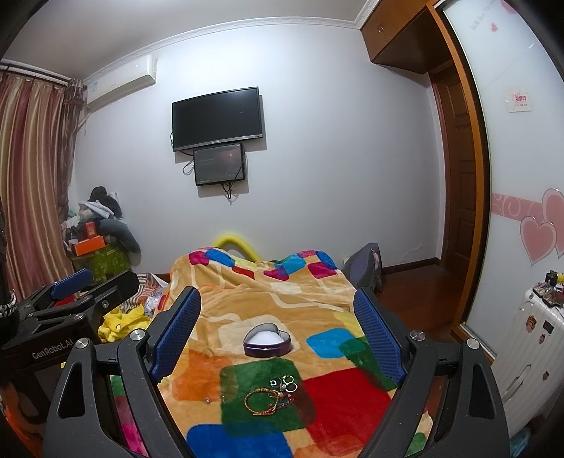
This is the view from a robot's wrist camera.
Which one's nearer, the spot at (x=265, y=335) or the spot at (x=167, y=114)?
Measured from the camera, the closer of the spot at (x=265, y=335) and the spot at (x=167, y=114) is the spot at (x=265, y=335).
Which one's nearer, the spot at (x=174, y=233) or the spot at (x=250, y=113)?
Measured from the camera, the closer of the spot at (x=174, y=233) and the spot at (x=250, y=113) is the spot at (x=250, y=113).
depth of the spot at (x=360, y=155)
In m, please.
Measured from the camera, the spot at (x=360, y=155) is 1.62 m away.
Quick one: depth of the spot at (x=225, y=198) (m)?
The spot at (x=225, y=198) appears at a camera distance of 1.69 m.
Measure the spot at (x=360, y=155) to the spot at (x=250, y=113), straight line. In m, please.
The distance from the spot at (x=360, y=155) to the spot at (x=250, y=113) is 0.94 m.
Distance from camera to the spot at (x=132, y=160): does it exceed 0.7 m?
yes
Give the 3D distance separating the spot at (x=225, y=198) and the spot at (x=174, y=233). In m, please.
As the crow flies, the spot at (x=225, y=198) to the spot at (x=174, y=233) is 0.55 m.
